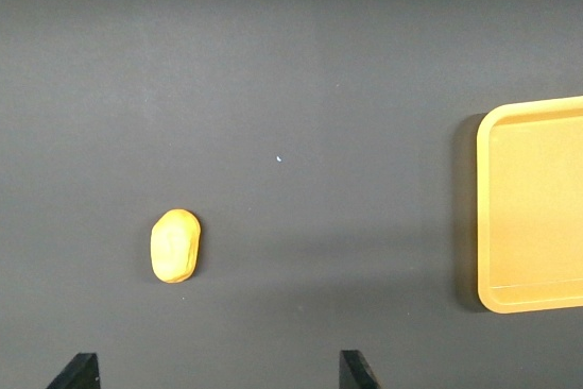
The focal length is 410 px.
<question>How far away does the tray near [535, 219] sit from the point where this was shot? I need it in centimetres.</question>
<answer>52.9 centimetres</answer>
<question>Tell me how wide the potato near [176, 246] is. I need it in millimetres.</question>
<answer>61 millimetres</answer>
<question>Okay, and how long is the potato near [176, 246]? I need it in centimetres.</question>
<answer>9.2 centimetres</answer>
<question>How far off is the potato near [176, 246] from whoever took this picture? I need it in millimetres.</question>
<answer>495 millimetres</answer>
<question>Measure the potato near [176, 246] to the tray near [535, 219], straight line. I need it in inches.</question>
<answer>18.2 inches</answer>
